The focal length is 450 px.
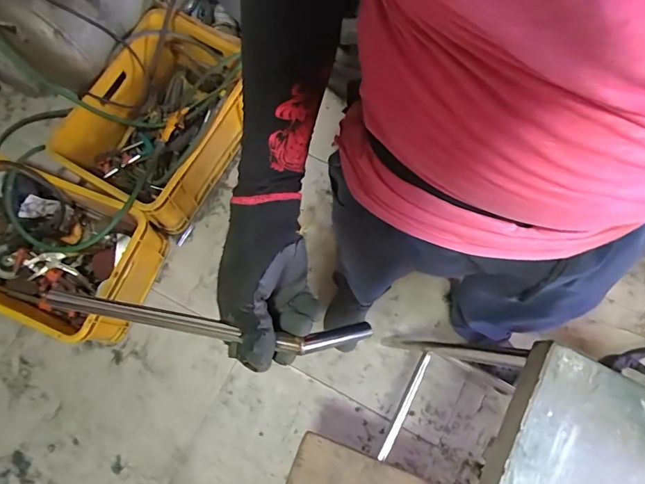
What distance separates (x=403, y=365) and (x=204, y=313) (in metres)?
0.592

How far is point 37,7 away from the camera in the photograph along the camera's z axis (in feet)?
3.339

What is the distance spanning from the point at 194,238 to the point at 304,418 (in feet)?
2.074

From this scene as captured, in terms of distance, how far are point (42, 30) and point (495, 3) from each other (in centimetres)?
123.4

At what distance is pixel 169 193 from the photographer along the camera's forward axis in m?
1.147

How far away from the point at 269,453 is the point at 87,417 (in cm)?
52.8

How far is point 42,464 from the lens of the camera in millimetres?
1219

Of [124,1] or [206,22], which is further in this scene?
[206,22]

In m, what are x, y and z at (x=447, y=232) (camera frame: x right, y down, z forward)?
(0.110, -0.008, 0.405)

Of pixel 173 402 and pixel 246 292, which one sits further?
pixel 173 402

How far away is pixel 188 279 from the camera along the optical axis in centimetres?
133.3

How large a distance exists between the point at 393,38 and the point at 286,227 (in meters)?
0.187

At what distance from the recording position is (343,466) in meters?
0.802

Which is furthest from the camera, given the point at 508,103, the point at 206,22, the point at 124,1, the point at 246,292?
the point at 206,22

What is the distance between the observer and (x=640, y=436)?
17.67 inches

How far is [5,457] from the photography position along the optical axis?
1209 millimetres

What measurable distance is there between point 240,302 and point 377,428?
100.2 centimetres

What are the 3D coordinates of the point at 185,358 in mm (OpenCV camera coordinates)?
(-411, 350, 1318)

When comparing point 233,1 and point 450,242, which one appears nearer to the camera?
point 450,242

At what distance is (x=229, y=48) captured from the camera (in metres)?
1.298

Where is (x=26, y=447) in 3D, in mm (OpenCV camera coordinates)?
(-848, 589, 1230)

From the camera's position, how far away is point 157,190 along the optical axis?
1.391 meters

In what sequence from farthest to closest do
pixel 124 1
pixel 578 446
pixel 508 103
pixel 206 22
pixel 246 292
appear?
pixel 206 22 > pixel 124 1 > pixel 578 446 > pixel 246 292 > pixel 508 103
